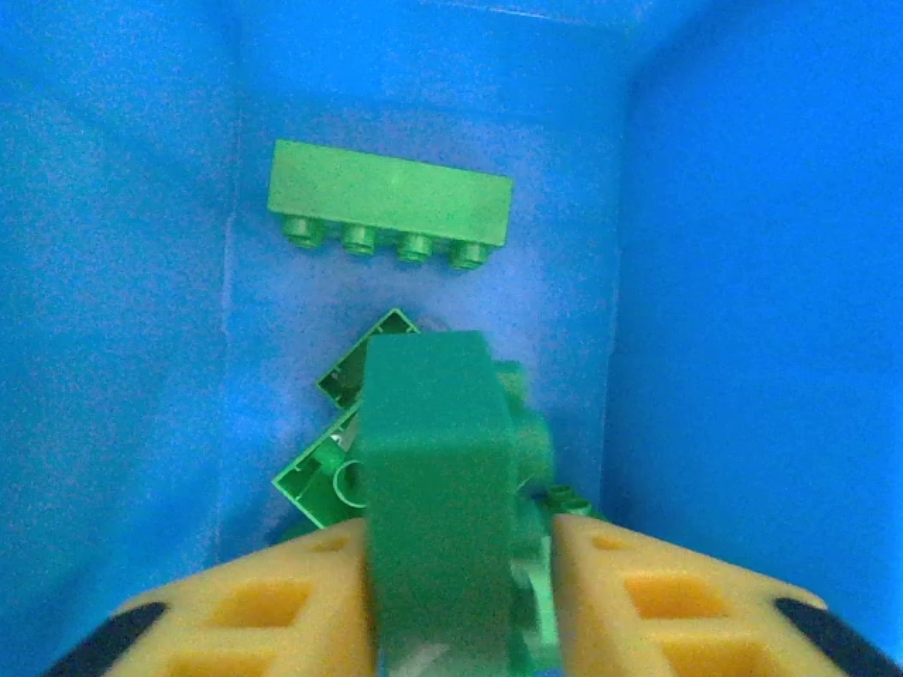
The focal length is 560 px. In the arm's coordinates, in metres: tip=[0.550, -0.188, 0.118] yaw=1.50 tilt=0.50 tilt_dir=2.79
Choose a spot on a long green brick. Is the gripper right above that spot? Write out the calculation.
Long green brick: at (388, 205)
Spot straight below the gripper: (466, 547)
Error right in the image ≈ -0.012 m
Error up in the image ≈ 0.072 m
Image right, in the arm's axes = (cos(yaw), sin(yaw)) = (cos(1.50), sin(1.50)) = (0.071, 0.997)
Image up, in the arm's axes = (-sin(yaw), cos(yaw)) = (-0.997, 0.071)
Move = error right × image right + error up × image up = -0.012 × (0.071, 0.997) + 0.072 × (-0.997, 0.071) = (-0.073, -0.007) m
Target = tip + move = (0.550, -0.188) + (-0.073, -0.007) = (0.477, -0.195) m
Length of the move = √((-0.073)² + (-0.007)²) = 0.073 m
Lined up (within 0.02 m)? 0.073 ≥ 0.02, so no
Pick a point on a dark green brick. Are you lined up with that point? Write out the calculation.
Dark green brick: at (431, 480)
Spot straight below the gripper: (466, 547)
Error right in the image ≈ -0.008 m
Error up in the image ≈ 0.017 m
Image right, in the arm's axes = (cos(yaw), sin(yaw)) = (cos(1.50), sin(1.50)) = (0.071, 0.997)
Image up, in the arm's axes = (-sin(yaw), cos(yaw)) = (-0.997, 0.071)
Move = error right × image right + error up × image up = -0.008 × (0.071, 0.997) + 0.017 × (-0.997, 0.071) = (-0.018, -0.007) m
Target = tip + move = (0.550, -0.188) + (-0.018, -0.007) = (0.532, -0.195) m
Length of the move = √((-0.018)² + (-0.007)²) = 0.019 m
Lined up (within 0.02 m)? 0.019 < 0.02, so yes
